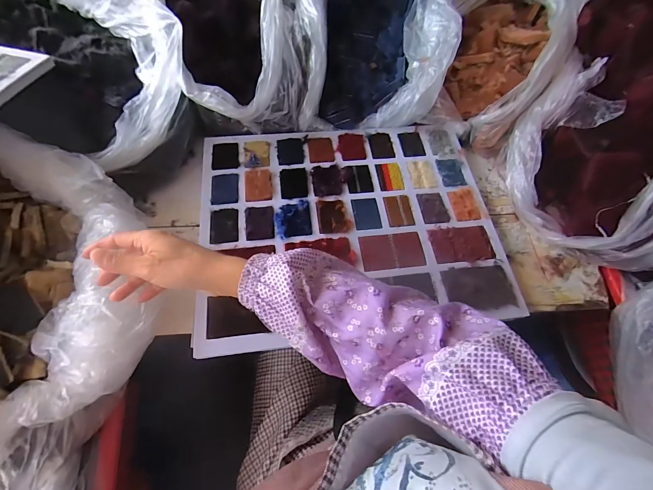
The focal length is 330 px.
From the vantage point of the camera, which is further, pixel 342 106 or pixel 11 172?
pixel 342 106

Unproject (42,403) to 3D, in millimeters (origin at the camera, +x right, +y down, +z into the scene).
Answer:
(-284, 159, 328)

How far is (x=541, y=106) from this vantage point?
52.3 centimetres

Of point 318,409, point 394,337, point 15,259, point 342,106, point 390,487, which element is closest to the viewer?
point 390,487

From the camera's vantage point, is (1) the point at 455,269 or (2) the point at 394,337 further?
(1) the point at 455,269

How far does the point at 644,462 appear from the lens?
0.17 m

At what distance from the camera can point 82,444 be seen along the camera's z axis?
1.259 ft

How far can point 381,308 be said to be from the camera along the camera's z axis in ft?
0.89

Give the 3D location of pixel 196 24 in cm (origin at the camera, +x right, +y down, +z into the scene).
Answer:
(-20.3, -34.5, 51.2)

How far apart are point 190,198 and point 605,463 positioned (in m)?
0.55

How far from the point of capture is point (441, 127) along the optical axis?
0.58 metres

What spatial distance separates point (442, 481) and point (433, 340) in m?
0.10

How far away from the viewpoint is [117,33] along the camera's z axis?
20.31 inches

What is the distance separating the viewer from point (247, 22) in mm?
521

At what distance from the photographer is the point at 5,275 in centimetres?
39.3

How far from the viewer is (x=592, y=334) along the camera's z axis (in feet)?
1.76

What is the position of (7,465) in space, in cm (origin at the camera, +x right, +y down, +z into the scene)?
(-31.4, 21.7, 32.2)

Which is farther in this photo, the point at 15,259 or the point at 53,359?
the point at 15,259

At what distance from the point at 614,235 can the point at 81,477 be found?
74.8 centimetres

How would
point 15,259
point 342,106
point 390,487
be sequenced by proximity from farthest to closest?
point 342,106
point 15,259
point 390,487

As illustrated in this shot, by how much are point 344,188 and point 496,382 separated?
0.35 meters

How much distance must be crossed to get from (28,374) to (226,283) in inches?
10.20

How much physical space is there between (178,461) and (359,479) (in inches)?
19.06
